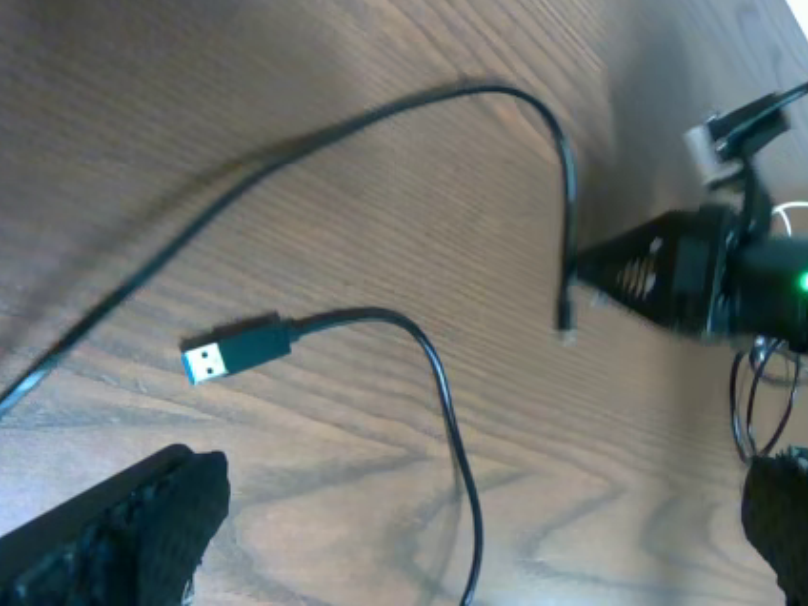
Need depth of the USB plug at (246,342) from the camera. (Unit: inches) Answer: Around 9.4 in.
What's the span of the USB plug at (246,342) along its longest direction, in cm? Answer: Probably 4.2 cm.
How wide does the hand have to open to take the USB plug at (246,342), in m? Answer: 0.018 m
